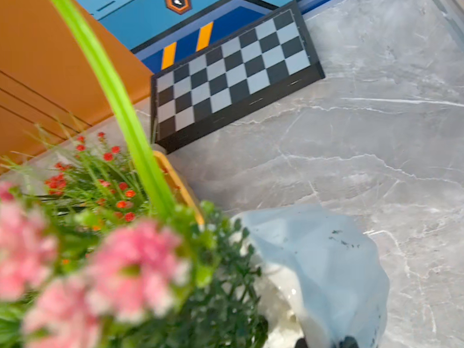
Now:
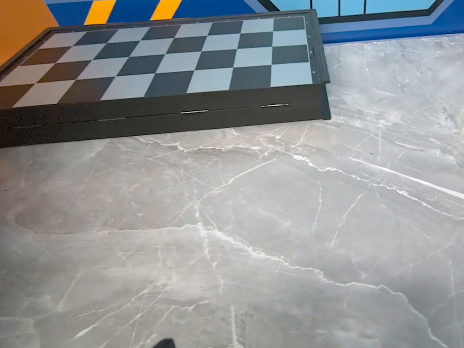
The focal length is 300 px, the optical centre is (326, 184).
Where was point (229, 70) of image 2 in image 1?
[264, 71]
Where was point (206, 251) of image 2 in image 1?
[290, 164]
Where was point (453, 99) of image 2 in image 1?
[393, 36]
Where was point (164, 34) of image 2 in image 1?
[216, 57]
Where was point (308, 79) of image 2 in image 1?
[307, 62]
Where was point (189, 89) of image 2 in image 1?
[250, 91]
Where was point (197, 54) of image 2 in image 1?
[242, 66]
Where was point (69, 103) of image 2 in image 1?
[200, 120]
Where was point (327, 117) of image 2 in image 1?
[323, 76]
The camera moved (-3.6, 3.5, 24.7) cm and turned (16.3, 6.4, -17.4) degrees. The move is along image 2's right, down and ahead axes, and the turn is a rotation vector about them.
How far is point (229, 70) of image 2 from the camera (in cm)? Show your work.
In image 1: (264, 71)
Lens distortion: small, but non-square pixels can throw off triangulation
Depth by eye ≈ 27.7 cm
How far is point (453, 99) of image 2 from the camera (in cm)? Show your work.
In image 1: (393, 36)
Lens distortion: small, but non-square pixels can throw off triangulation
Depth by eye ≈ 30.7 cm
